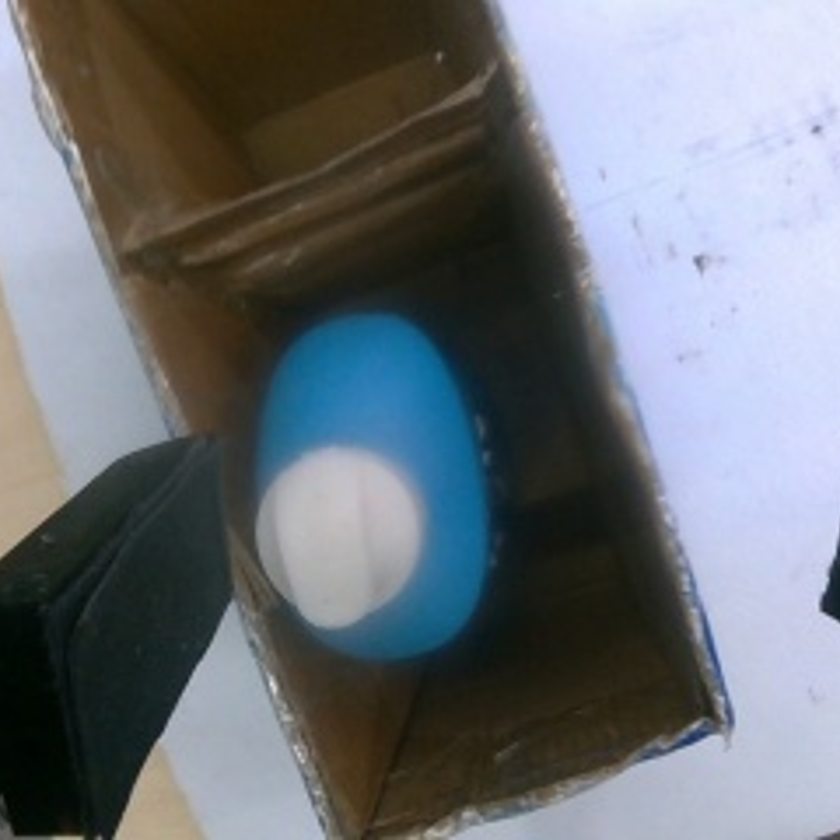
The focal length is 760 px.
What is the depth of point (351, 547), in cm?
13.9
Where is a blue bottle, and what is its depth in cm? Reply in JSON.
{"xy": [369, 481], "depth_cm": 14.3}
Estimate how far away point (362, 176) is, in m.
0.195
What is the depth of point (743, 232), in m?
0.329
